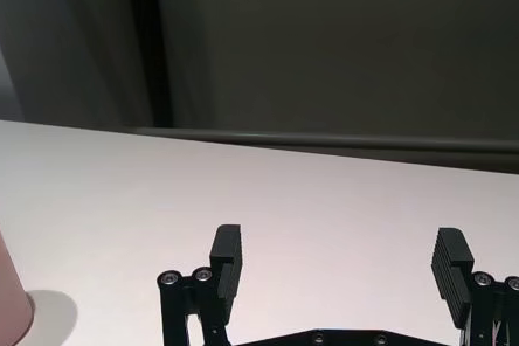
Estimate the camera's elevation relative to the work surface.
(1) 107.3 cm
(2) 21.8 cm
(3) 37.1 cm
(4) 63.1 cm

2

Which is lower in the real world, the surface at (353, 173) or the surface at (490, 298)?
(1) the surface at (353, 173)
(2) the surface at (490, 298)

1

